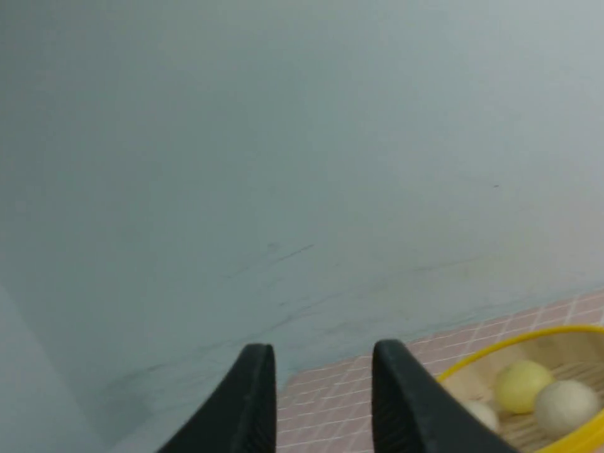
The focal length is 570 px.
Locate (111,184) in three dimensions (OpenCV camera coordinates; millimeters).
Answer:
(-305, -68, 916)

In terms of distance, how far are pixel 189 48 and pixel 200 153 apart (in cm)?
14.8

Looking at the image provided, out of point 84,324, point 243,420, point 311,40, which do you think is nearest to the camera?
point 243,420

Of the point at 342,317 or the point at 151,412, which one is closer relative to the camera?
the point at 342,317

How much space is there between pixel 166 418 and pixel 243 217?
1.396ft

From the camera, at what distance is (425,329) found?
822 mm

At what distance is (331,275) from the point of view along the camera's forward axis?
84.7 centimetres

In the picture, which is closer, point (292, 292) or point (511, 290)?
point (511, 290)

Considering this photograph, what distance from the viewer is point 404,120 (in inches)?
29.18

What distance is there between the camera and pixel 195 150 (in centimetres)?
84.9

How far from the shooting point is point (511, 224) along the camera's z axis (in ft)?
2.435

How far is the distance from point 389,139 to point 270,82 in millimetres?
179

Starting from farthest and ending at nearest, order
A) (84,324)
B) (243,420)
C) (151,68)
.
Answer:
(84,324), (151,68), (243,420)

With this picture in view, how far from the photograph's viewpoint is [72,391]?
1.077m

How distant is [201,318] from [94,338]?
0.756 ft

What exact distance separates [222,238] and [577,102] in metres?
0.518

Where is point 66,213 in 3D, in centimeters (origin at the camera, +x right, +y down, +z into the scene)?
(-39.8, -2.2, 96.5)

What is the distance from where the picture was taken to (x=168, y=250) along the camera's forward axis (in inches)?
36.35

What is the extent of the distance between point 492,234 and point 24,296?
82.9 centimetres

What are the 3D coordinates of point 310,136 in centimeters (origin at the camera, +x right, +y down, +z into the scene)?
(1.2, -12.3, 78.7)

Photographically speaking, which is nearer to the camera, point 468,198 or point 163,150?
point 468,198

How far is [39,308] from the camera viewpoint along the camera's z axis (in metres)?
1.051

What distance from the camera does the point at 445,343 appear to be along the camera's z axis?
0.776 metres
